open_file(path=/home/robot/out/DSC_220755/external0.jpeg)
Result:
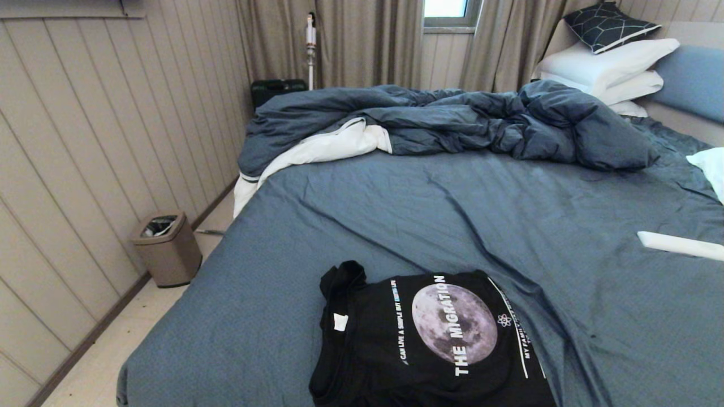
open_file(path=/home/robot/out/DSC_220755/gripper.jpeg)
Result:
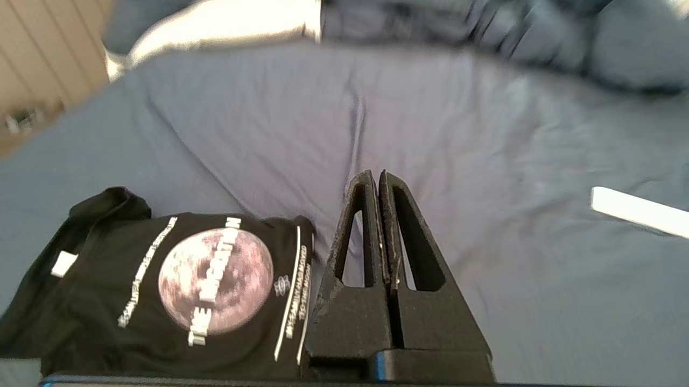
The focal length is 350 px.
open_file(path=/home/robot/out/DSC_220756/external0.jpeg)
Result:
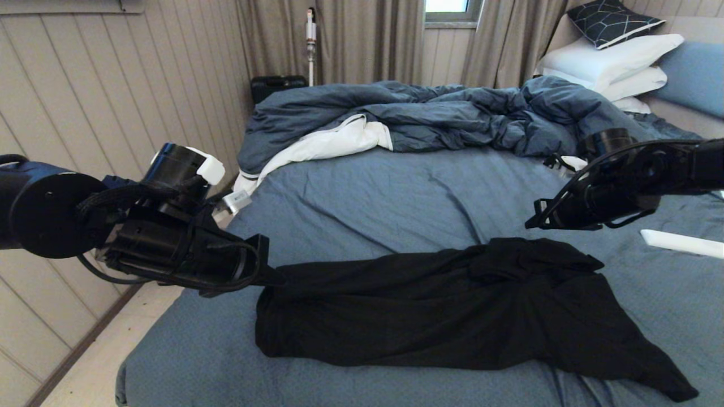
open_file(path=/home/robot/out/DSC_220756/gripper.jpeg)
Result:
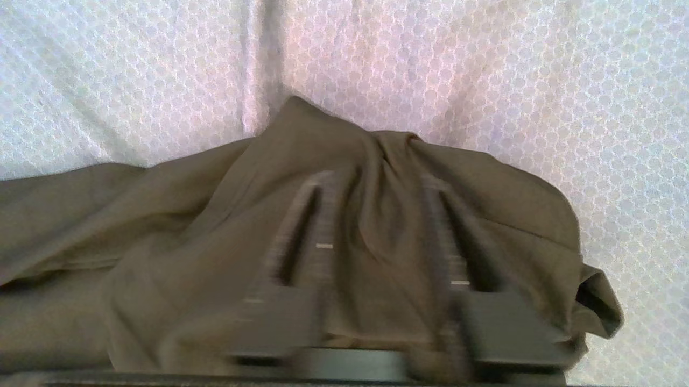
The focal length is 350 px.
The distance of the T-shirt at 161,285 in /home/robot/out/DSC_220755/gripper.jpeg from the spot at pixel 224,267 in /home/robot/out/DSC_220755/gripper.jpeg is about 7.2 cm.
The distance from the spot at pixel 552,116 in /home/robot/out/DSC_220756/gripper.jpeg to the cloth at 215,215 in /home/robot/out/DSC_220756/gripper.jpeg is 19.0 cm.
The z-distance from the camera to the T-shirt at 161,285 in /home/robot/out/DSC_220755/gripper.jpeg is 40.3 cm.
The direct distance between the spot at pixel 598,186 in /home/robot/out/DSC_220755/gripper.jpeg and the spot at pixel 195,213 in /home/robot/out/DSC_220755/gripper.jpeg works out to 63.2 cm.
